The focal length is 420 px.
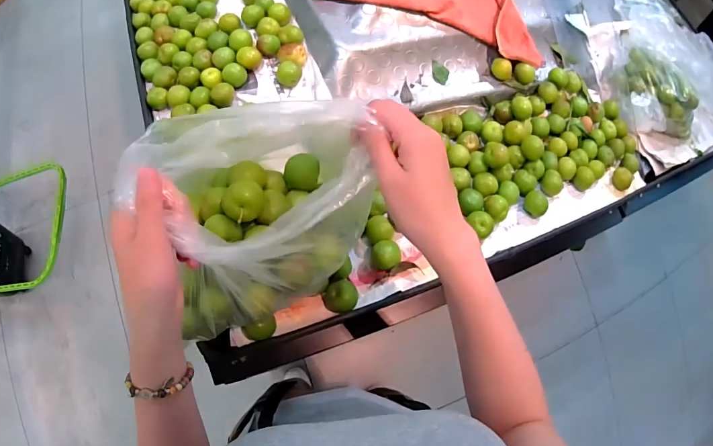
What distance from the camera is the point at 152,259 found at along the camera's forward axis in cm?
24.8

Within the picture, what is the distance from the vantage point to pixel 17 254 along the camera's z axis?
4.134 ft

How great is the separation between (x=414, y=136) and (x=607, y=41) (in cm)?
70.6

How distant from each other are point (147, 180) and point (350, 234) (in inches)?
8.00

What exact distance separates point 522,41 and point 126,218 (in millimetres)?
662

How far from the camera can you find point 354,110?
0.991 ft

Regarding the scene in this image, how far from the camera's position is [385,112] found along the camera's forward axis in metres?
0.302

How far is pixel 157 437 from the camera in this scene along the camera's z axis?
27.0cm

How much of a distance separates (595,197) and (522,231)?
0.609 feet

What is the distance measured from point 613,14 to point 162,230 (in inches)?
38.00

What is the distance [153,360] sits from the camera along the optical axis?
257 millimetres

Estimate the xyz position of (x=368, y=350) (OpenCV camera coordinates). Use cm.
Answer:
(5.3, 45.9, 146.3)

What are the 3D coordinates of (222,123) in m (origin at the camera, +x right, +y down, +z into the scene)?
(-0.103, -0.080, 0.308)

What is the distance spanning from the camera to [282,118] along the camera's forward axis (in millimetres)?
310

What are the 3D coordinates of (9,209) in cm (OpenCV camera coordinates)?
(-169.4, -10.9, 151.7)

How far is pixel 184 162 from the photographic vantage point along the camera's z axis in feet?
1.018

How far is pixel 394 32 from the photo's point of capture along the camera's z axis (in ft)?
1.899
